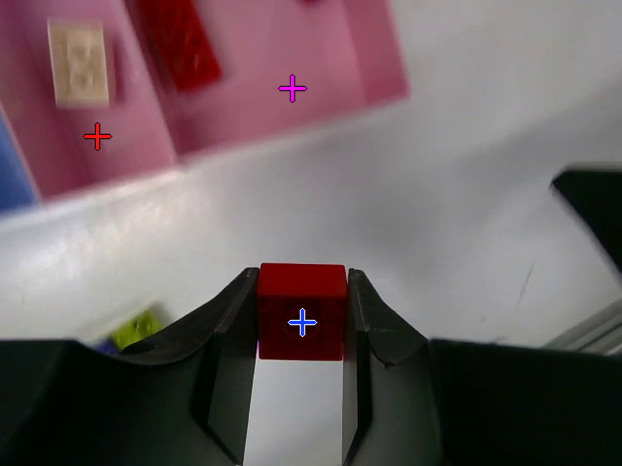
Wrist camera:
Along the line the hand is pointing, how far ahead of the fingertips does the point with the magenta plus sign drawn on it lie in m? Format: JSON {"estimate_m": 0.19}
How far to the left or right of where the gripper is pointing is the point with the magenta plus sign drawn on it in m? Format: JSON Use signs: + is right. {"right_m": -0.01}
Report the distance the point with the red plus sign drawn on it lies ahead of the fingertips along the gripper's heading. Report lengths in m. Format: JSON {"estimate_m": 0.14}
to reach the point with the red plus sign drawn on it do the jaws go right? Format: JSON {"estimate": false}
